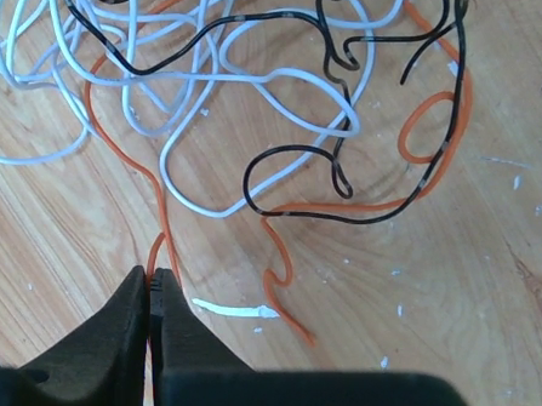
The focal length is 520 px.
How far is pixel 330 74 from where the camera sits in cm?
17.2

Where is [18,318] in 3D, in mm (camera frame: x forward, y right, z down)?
(206, -107, 49)

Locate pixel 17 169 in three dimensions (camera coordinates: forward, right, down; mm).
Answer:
(189, -98, -13)

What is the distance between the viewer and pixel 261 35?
0.170m

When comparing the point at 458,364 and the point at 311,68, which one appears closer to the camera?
the point at 311,68

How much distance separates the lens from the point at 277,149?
0.179 meters

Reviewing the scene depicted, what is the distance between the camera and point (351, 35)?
0.168 meters

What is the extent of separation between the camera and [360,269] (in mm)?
187

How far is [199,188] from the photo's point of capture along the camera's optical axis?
0.184m

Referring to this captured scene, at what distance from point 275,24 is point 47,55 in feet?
0.265

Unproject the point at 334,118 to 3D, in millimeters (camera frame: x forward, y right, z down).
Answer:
(175, 19, -27)

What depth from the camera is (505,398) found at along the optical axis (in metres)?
0.195

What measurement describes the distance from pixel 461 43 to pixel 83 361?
0.468ft

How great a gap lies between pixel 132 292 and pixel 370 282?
9.8 cm

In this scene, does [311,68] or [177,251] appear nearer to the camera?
[311,68]

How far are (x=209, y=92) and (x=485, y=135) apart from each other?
87 millimetres

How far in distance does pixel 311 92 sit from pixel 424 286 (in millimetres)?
76

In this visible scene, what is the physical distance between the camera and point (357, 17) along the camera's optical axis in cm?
16.7

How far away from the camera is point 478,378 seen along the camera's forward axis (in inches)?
7.63

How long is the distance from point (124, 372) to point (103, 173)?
12.4 cm

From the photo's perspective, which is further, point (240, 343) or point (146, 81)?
point (240, 343)
